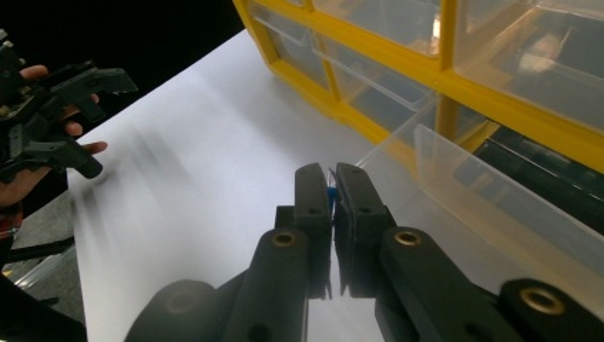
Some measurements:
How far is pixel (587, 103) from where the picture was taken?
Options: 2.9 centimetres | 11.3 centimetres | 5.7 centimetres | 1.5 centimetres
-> 11.3 centimetres
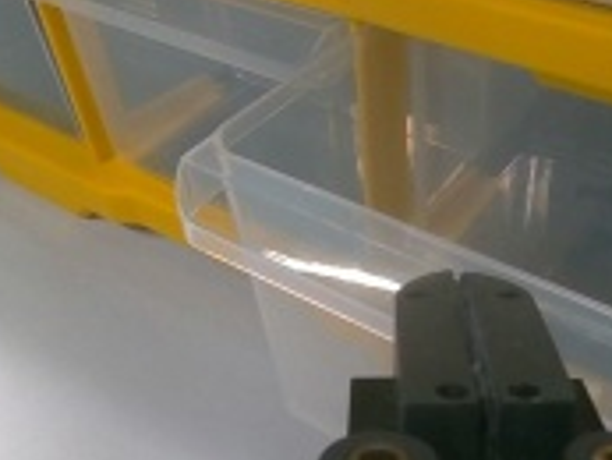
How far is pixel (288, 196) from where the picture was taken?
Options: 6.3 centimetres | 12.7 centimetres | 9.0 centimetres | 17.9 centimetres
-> 12.7 centimetres
